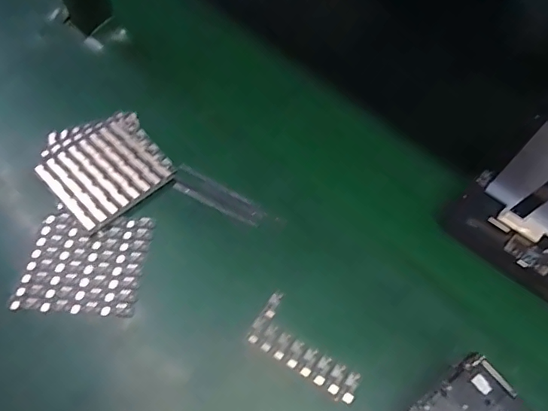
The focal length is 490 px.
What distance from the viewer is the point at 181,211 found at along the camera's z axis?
0.45 meters

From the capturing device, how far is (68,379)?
0.37m

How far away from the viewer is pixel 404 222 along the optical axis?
0.45m

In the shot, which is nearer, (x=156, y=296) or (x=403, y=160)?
(x=156, y=296)

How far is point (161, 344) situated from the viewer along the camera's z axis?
1.273ft

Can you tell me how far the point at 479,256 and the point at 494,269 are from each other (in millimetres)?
16

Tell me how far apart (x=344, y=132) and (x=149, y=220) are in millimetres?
223

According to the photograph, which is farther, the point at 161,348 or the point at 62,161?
the point at 62,161

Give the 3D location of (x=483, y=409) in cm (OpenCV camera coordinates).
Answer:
(14.1, 13.7, 32.4)

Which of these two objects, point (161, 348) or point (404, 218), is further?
point (404, 218)

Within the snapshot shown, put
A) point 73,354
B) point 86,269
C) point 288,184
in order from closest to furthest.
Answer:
point 73,354 < point 86,269 < point 288,184

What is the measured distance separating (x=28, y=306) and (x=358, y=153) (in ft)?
1.11

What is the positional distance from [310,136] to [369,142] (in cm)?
6.3

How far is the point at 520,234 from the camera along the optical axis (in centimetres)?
41.9

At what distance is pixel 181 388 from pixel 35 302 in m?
0.15

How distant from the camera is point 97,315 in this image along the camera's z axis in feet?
1.32

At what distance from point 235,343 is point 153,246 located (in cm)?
11.6

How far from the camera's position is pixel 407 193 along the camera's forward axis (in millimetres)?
470

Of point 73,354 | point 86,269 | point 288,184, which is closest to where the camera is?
point 73,354

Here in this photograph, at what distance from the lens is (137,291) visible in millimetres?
412

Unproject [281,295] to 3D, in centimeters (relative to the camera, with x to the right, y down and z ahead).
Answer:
(0.7, 7.6, 40.9)

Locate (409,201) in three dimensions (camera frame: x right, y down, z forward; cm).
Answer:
(13.0, -0.4, 46.2)

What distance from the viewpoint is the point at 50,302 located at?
0.41m
